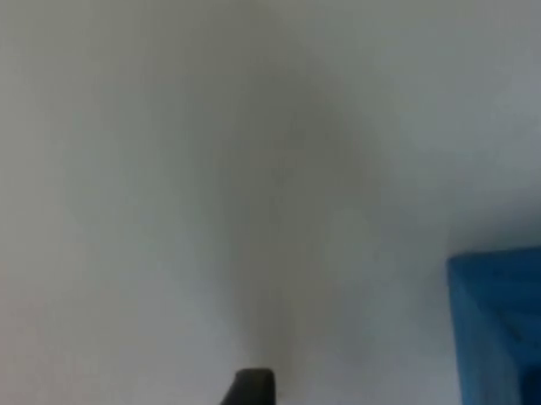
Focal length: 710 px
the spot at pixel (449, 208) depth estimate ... 5 in
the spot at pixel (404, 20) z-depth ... 5 in
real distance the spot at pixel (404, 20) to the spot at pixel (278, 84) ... 1 in
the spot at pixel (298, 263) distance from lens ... 5 in
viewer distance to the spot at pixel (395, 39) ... 5 in
